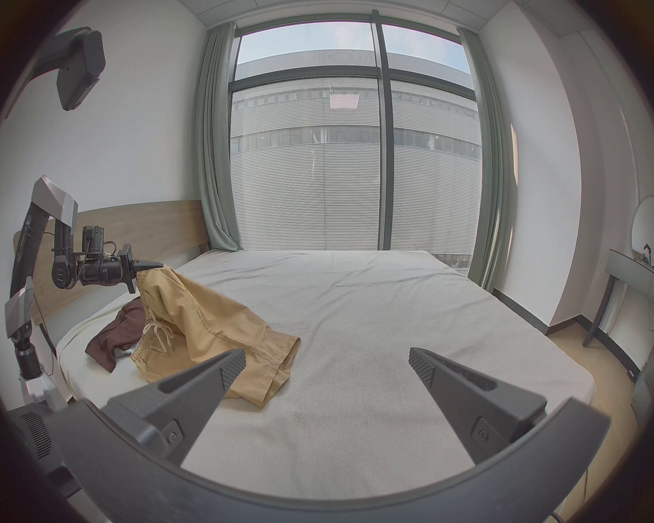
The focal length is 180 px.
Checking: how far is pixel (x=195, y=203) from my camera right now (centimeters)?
127.1

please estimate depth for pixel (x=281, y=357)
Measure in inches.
15.3

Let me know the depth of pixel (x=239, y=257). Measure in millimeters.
1274

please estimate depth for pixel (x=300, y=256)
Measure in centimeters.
129.9

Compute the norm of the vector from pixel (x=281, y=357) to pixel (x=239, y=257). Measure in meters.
1.083

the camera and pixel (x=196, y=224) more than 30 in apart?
Yes.

